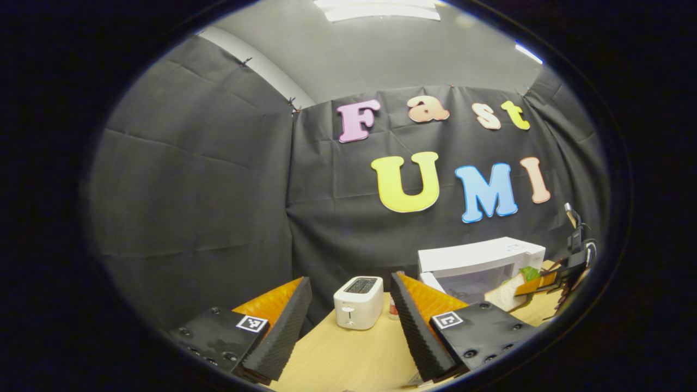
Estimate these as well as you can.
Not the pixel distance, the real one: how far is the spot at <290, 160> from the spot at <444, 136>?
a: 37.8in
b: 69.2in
a
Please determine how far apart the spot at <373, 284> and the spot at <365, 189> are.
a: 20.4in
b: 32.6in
a
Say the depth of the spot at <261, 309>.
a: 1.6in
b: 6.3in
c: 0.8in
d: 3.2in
d
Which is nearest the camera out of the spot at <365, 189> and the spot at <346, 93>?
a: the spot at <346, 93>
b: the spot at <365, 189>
b
